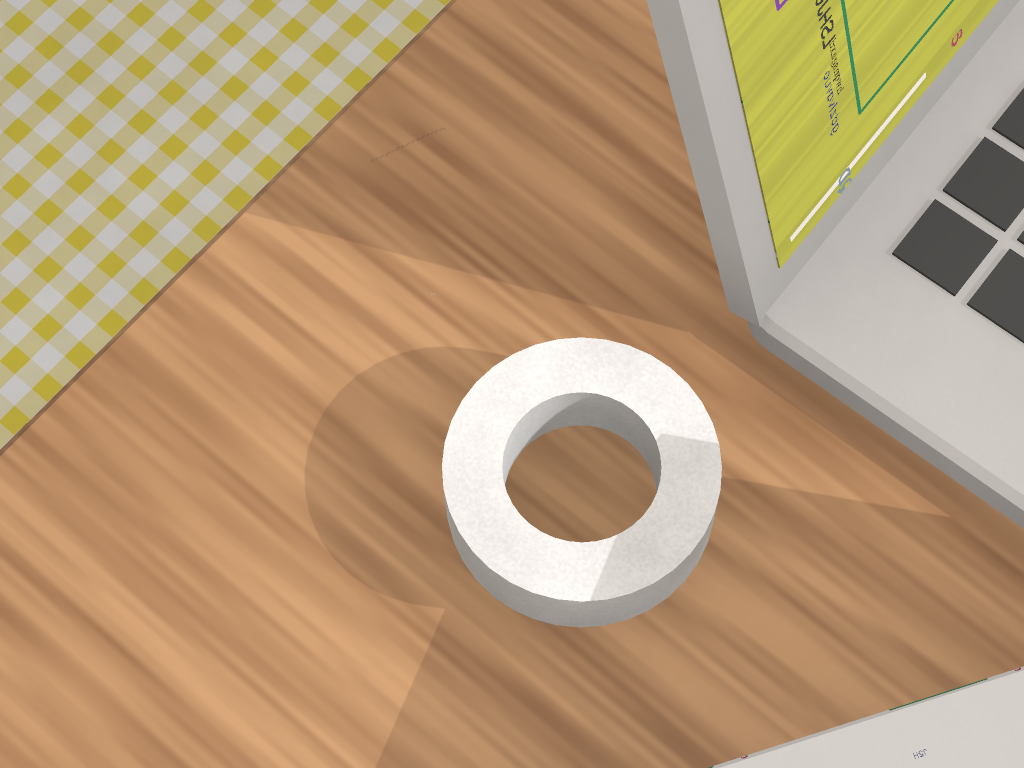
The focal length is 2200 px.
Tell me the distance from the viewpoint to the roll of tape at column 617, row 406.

roughly 45.1 centimeters

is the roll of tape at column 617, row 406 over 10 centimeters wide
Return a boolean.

false

